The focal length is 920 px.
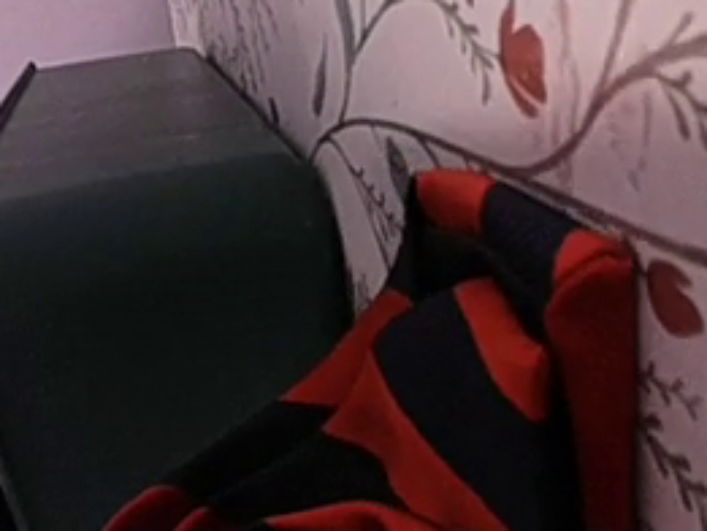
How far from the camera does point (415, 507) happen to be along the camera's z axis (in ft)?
0.320

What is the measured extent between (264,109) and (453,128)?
16.6cm

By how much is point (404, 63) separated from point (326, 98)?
2.27 inches

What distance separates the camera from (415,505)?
9.8cm

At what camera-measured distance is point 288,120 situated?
23.8 cm

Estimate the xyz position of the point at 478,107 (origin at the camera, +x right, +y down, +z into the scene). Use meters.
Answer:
(0.014, -0.018, 0.106)

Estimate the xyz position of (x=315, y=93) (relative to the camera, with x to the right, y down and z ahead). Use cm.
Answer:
(-0.8, -3.7, 19.5)

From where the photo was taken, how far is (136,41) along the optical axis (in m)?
0.710

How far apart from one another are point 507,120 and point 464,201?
10 millimetres

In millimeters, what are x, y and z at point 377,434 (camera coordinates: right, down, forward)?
(3, 19, 105)

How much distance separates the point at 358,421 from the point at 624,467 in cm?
3.5

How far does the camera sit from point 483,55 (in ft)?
0.329

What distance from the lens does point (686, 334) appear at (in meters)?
0.071

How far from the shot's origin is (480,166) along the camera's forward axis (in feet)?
0.356

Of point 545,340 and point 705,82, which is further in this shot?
point 545,340

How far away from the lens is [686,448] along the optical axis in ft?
0.241

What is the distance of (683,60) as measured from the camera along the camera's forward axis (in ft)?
0.207

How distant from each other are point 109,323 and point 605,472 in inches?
3.88
